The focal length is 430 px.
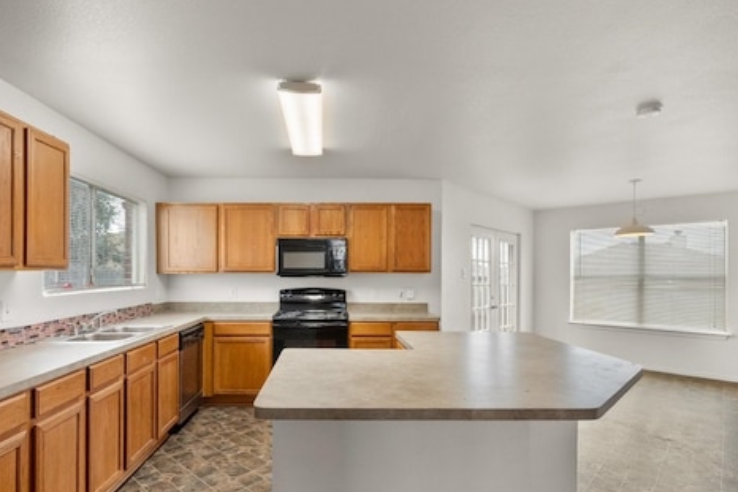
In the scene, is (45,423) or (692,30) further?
(692,30)

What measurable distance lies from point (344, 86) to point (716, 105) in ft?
8.01

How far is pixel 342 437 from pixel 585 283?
6471 mm

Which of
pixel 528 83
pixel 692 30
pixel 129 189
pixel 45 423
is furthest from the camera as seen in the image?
pixel 129 189

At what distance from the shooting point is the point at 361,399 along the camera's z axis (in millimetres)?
1439

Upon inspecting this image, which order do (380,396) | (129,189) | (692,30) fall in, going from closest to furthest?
(380,396) < (692,30) < (129,189)

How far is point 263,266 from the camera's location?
465cm

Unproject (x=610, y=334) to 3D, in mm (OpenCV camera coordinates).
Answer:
(3625, 1377, 6710)

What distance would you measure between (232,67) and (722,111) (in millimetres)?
3233

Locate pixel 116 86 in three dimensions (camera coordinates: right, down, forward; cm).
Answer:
(-154, -96, 261)

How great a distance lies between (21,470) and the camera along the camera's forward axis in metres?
1.66

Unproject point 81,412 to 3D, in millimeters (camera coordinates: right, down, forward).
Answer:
(-1535, 889, 2124)

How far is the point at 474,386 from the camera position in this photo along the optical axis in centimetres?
163

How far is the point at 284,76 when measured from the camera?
2530 mm

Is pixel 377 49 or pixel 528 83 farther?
pixel 528 83

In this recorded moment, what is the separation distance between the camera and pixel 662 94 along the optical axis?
2.89m

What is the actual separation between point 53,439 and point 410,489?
169cm

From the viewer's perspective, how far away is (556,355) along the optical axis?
2280mm

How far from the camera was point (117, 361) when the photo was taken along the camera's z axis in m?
2.53

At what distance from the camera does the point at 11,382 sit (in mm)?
1645

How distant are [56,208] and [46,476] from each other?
4.91 ft

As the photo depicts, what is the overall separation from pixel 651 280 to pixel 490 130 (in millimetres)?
4481

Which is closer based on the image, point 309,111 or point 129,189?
point 309,111
